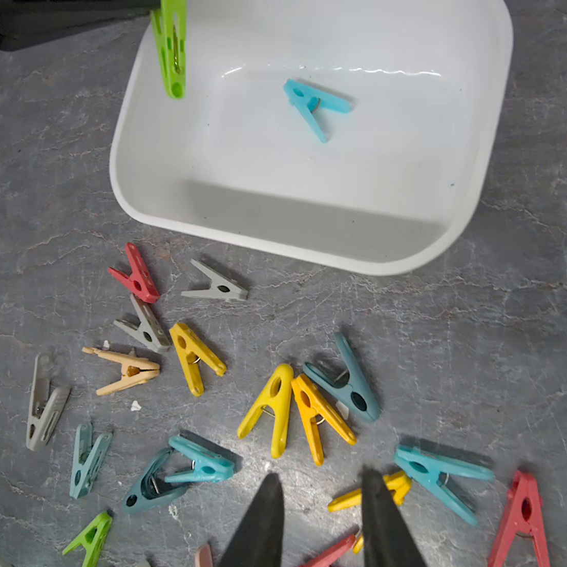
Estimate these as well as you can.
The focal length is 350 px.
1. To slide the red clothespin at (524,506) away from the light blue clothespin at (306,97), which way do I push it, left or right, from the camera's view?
right
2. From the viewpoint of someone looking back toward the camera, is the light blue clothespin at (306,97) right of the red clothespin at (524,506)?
yes
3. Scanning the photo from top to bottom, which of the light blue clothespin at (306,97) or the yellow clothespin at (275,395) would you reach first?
the light blue clothespin
